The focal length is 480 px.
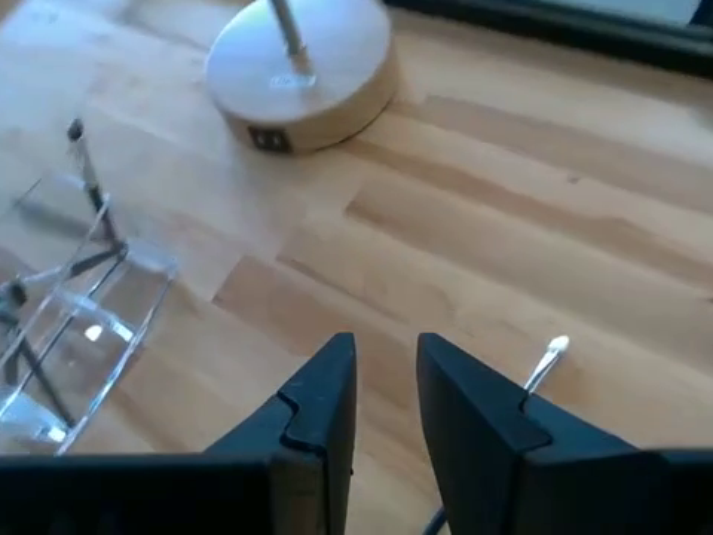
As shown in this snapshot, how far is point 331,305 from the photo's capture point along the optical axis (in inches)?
11.34

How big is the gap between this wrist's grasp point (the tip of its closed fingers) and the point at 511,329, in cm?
17.2

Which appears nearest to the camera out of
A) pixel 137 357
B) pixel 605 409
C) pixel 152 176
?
pixel 605 409

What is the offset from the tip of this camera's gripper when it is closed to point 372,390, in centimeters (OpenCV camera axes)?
(0.0, 4.8, 15.3)

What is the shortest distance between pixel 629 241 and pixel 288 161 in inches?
8.71

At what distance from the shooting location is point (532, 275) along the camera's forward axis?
0.27 meters

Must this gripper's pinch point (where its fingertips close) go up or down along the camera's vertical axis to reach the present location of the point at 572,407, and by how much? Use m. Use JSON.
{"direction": "down", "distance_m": 0.051}

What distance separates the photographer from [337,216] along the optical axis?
1.029 ft

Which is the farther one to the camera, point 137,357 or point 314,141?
point 314,141

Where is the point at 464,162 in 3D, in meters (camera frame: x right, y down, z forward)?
(0.070, -0.068, 0.313)

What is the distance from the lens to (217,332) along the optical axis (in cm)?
29.4

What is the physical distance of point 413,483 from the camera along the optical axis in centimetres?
23.9

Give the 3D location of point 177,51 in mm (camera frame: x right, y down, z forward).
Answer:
(-157, -189, 415)

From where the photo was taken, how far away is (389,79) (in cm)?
33.2

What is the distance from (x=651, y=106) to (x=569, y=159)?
0.07 m

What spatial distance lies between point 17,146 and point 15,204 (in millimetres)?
64

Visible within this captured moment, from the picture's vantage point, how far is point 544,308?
26.4 cm

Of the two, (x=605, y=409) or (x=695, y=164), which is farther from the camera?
(x=695, y=164)

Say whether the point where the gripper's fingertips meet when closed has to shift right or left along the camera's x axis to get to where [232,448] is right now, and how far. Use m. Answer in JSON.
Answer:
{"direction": "left", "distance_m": 0.024}

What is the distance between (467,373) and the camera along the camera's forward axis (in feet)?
0.27

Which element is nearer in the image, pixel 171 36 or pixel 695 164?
pixel 695 164

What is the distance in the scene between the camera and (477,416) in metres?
0.07

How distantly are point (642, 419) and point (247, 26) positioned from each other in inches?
14.24

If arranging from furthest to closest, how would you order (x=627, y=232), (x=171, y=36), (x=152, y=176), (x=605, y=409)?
(x=171, y=36) → (x=152, y=176) → (x=627, y=232) → (x=605, y=409)

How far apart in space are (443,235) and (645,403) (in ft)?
0.45

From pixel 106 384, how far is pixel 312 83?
0.768 feet

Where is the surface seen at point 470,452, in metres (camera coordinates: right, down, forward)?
(0.017, 0.028, 0.073)
